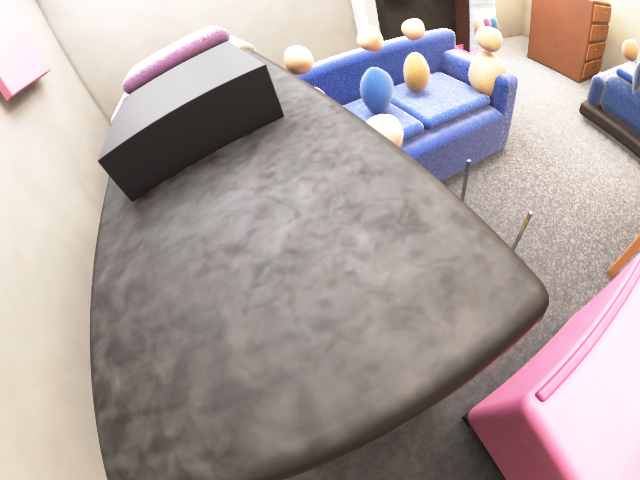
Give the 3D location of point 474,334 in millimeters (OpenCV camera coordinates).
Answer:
(147, 90, 245)

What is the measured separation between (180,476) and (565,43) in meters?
4.127

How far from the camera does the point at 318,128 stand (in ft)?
1.635

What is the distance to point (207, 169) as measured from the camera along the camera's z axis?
506 mm

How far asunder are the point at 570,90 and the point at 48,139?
4387 mm

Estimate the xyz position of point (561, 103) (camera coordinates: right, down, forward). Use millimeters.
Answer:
(2296, -1298, 1926)

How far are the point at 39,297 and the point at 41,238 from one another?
0.286 meters

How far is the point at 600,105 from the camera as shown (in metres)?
1.566

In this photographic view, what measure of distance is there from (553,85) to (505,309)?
3410mm

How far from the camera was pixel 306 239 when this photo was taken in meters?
0.358

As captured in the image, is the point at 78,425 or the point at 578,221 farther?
the point at 578,221

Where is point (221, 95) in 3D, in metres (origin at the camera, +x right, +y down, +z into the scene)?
(-0.176, -0.259, 0.465)

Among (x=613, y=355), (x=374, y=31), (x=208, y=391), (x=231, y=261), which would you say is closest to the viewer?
(x=208, y=391)

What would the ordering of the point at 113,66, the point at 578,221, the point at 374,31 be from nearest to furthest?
1. the point at 374,31
2. the point at 578,221
3. the point at 113,66

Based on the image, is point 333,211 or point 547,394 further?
point 547,394

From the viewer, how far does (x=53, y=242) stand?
932mm

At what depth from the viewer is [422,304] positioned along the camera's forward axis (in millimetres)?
277

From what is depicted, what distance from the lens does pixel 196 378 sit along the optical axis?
0.280 m

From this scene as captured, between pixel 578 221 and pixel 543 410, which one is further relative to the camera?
pixel 578 221

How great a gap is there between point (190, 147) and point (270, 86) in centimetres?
19.0

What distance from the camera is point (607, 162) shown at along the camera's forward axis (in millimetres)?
1437

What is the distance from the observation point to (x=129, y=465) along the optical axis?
0.222 meters

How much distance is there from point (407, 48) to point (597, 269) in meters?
1.683
